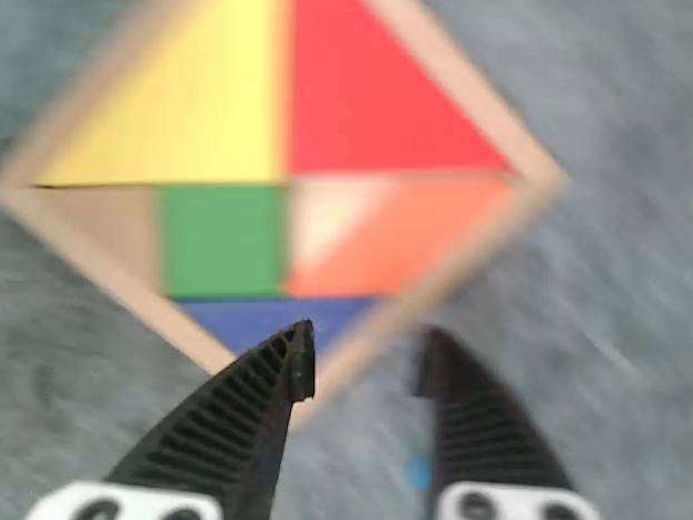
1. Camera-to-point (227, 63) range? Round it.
14 cm
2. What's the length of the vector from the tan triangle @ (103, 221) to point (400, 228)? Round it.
9 cm
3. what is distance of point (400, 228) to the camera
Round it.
15 cm
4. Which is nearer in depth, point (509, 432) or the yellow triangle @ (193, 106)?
point (509, 432)
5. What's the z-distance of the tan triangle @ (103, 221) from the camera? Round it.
15 cm
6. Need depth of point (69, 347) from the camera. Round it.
17 cm
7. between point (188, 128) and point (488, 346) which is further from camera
point (488, 346)
